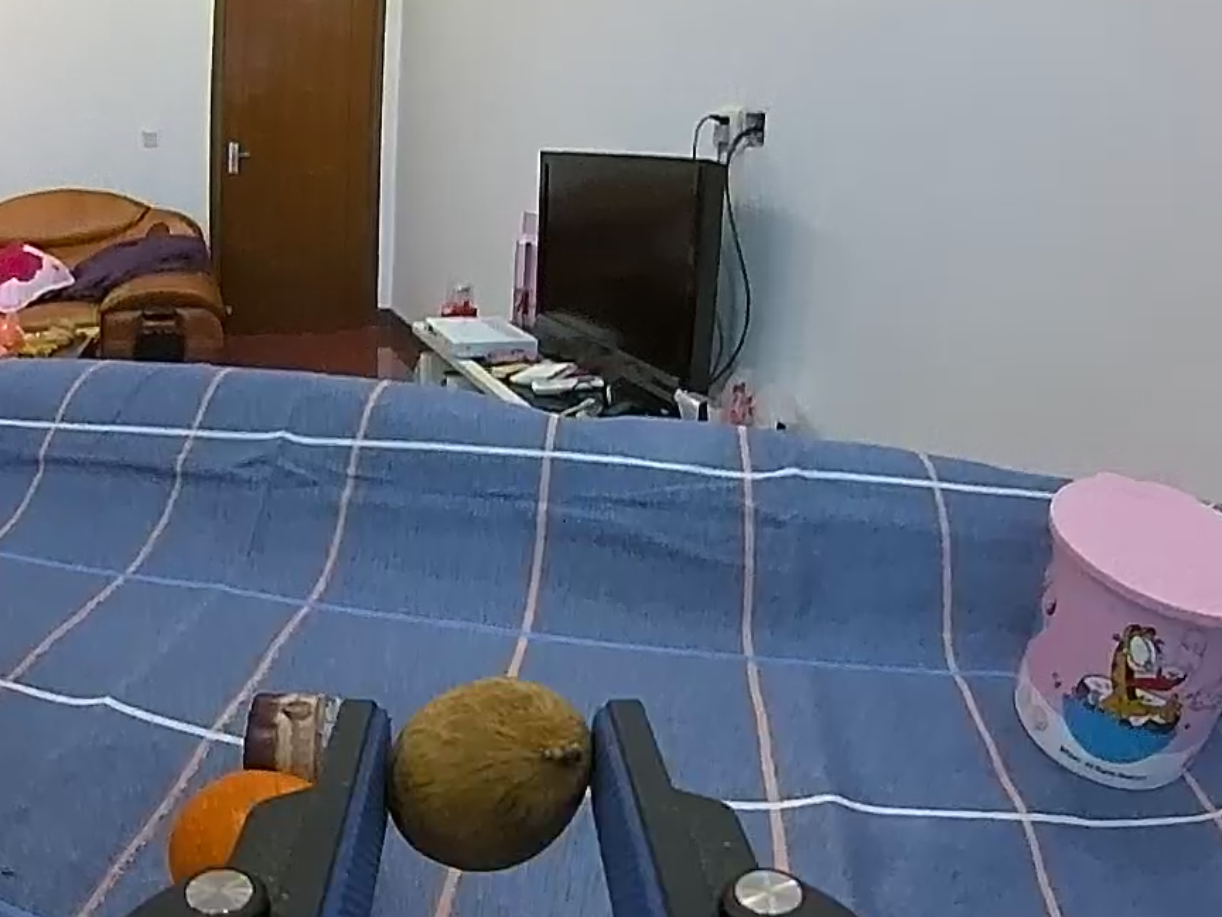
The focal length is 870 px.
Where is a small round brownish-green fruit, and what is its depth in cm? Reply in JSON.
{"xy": [491, 767], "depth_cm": 10.8}
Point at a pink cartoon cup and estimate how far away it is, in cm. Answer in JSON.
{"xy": [1160, 627], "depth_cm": 21.3}
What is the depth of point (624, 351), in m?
1.82
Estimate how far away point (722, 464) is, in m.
0.38
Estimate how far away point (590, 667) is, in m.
0.32
